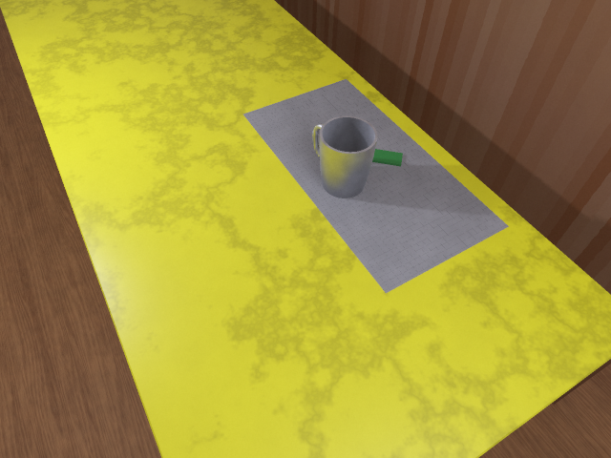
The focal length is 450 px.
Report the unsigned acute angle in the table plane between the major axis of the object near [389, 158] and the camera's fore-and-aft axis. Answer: 78 degrees.
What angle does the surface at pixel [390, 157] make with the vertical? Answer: 89 degrees.
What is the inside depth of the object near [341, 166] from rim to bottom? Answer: 10.9 cm.
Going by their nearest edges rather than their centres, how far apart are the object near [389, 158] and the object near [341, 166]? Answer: 3.1 cm.
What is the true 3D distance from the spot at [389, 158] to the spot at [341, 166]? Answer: 16.6 cm.
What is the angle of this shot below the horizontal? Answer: 52 degrees.
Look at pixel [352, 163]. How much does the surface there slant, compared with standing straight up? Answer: 2 degrees.
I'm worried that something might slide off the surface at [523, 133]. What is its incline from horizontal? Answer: 90 degrees.
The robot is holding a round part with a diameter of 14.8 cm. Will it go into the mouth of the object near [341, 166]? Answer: No.
